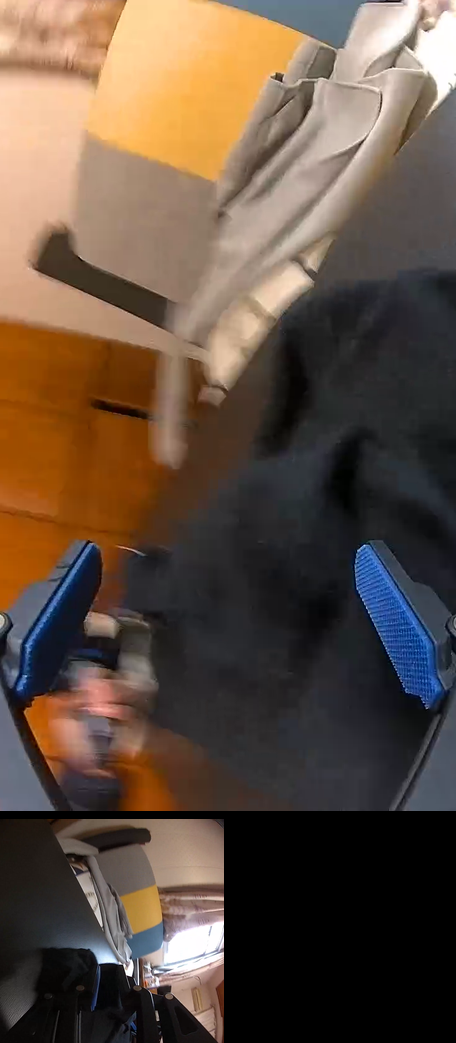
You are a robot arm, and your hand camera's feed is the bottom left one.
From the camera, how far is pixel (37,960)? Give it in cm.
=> around 10.5 cm
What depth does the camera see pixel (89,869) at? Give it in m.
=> around 0.512 m
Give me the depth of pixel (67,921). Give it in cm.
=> around 18.4 cm
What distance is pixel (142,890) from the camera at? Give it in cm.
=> around 77.5 cm
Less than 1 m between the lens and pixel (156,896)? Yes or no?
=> yes
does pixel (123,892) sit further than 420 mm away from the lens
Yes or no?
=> yes
